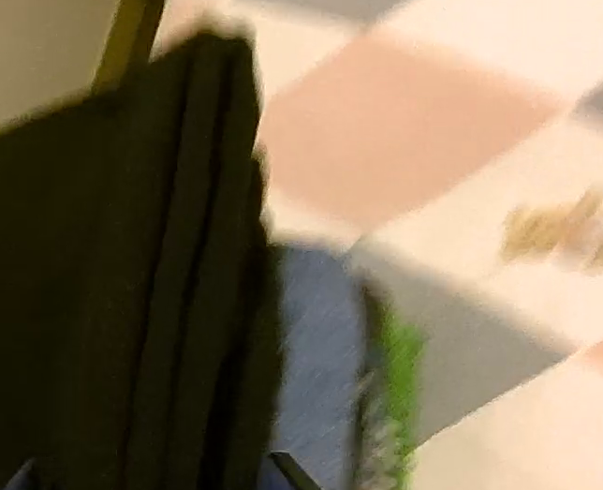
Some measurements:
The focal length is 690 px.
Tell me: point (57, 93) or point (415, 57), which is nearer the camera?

point (415, 57)

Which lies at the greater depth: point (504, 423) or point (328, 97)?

point (328, 97)

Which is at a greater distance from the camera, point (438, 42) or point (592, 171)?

point (438, 42)

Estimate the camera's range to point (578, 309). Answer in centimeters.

32.1

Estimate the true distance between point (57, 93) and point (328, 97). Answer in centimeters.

131.9

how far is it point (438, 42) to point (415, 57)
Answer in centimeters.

1.8

